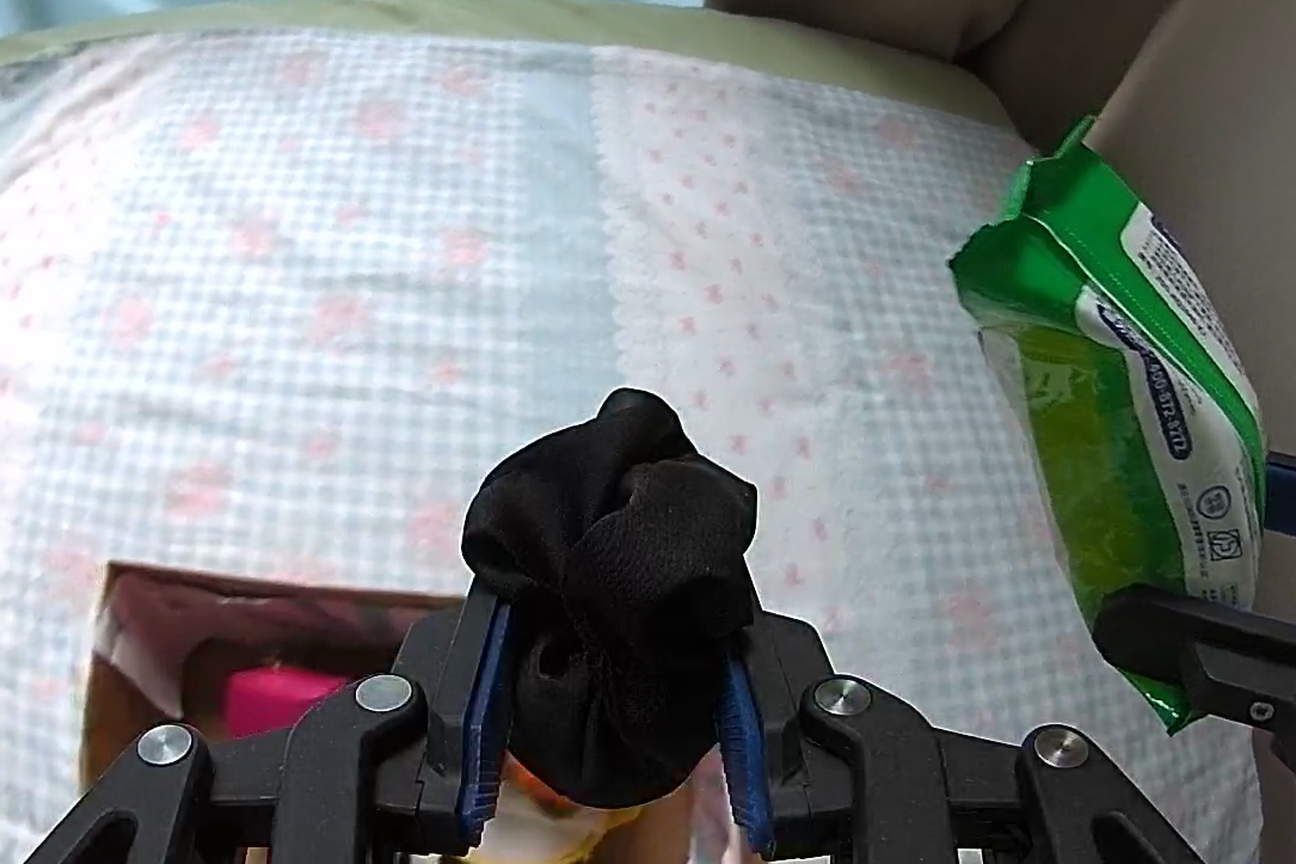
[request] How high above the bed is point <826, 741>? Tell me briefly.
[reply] Its height is 0.357 m.
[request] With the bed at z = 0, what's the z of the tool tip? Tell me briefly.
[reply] The tips are 0.308 m up.
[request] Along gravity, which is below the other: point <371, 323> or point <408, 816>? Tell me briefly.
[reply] Point <371, 323> is lower.
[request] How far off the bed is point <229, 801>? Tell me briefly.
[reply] It's 0.356 m up.
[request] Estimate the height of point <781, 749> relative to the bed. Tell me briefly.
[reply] It's 0.357 m up.
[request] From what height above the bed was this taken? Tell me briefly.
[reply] The camera is at 0.436 m.
